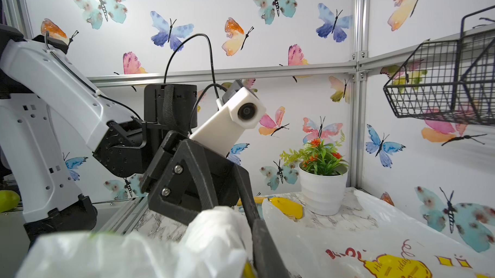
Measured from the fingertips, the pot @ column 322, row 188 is 18 in away.
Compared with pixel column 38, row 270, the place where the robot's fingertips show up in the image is higher.
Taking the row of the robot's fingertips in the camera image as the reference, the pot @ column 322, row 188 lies above it.
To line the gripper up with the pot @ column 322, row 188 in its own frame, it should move 9 in to the right and 10 in down.
